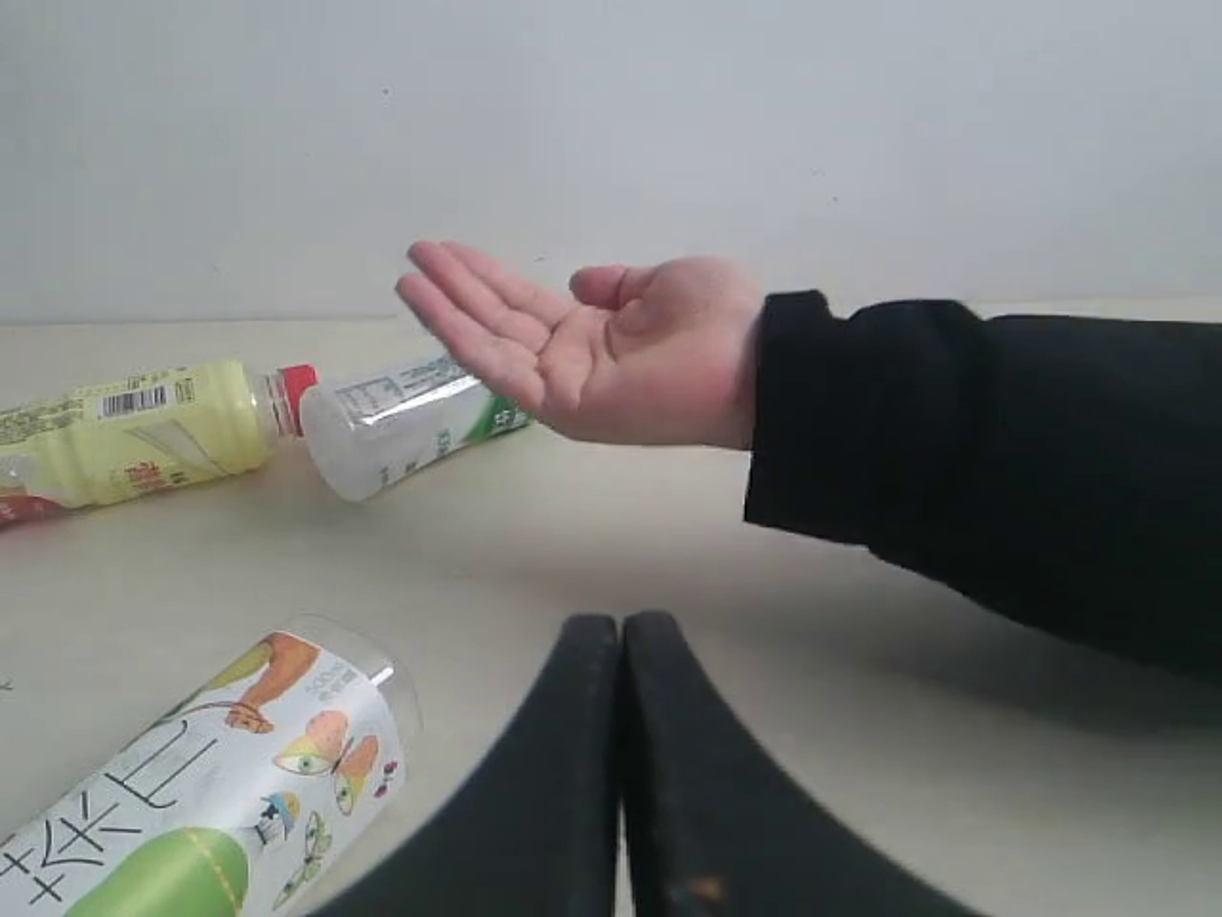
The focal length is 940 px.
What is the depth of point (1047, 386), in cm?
27.4
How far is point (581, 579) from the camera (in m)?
0.44
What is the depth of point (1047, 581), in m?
0.28
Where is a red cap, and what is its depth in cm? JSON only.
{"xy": [296, 396], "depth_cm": 53.5}
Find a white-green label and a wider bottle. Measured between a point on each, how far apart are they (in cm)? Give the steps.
White-green label: pixel (403, 425), depth ~ 48.7 cm
Wider bottle: pixel (212, 791), depth ~ 27.4 cm
Offset in the image plane ~ 10.6 cm
Depth offset = 48.7 - 27.4 = 21.3 cm
Straight-line distance = sqrt(offset in the image plane**2 + depth offset**2) = sqrt(10.6**2 + 21.3**2) = 23.8 cm
